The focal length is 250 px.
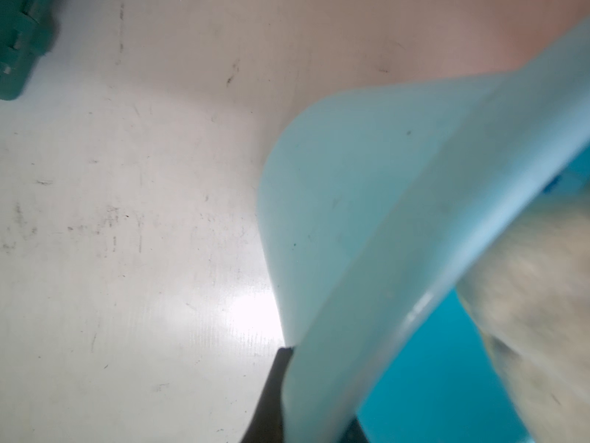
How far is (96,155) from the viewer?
0.748ft

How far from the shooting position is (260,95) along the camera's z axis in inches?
9.58

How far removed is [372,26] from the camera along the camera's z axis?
252 millimetres

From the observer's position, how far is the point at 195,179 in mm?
245

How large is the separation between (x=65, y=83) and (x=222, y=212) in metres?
0.16

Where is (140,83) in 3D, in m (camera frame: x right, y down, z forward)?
(-0.137, -0.115, 0.225)

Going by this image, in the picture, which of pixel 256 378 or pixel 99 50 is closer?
pixel 99 50

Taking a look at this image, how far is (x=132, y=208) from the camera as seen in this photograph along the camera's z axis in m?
0.24

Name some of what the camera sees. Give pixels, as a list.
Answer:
- cloth (565, 306)
- wall (374, 192)

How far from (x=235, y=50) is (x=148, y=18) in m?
0.07

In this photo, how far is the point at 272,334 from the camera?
0.929 feet

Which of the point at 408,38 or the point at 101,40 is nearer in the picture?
the point at 101,40

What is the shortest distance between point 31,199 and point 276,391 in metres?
0.28

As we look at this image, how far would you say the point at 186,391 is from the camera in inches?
10.87

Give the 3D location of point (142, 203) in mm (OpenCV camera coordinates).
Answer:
(-144, -16, 240)

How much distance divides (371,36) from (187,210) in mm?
252

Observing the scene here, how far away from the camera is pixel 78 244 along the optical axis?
0.776ft

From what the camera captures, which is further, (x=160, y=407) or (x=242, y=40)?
(x=160, y=407)
